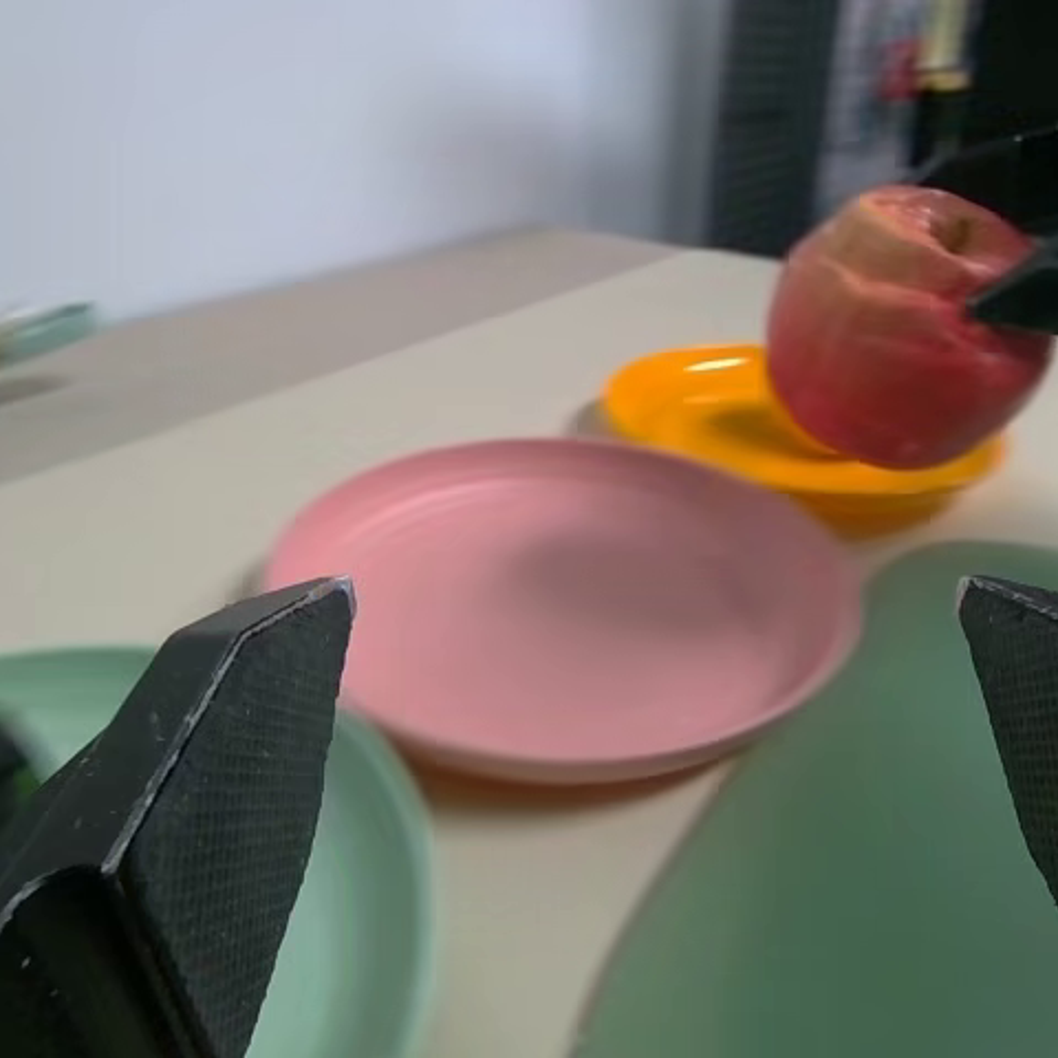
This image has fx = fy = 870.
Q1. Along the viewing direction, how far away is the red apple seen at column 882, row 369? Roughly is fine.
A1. That's 225 millimeters.

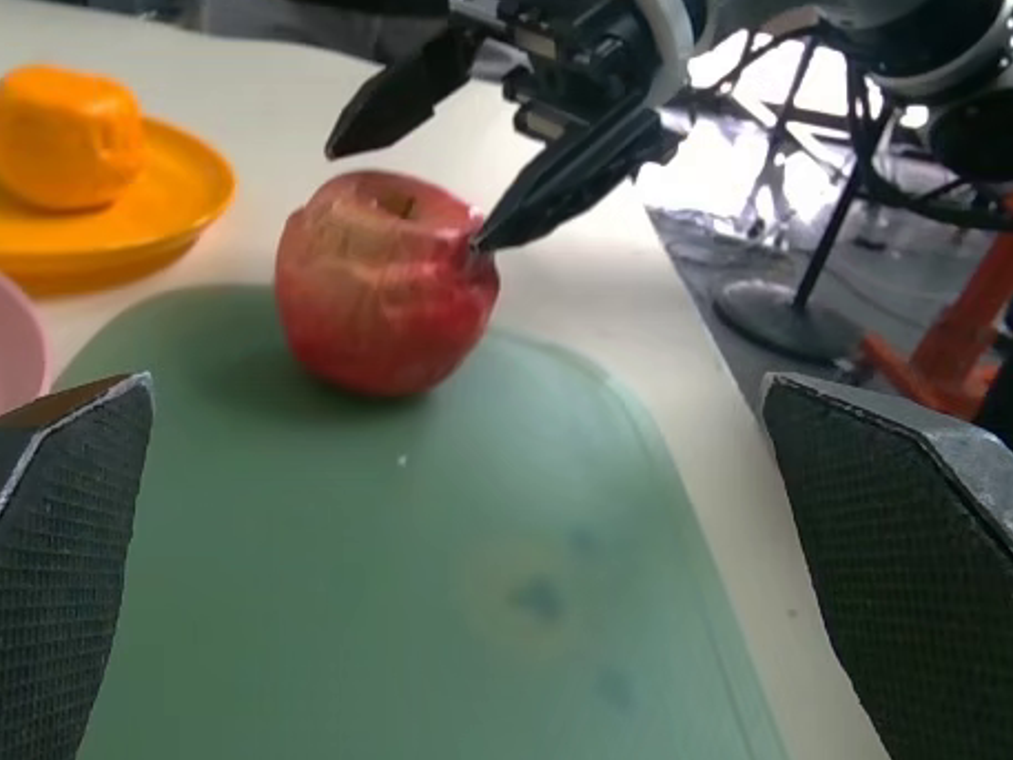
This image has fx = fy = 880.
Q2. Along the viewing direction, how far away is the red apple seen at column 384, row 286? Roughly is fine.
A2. That's 270 millimeters.

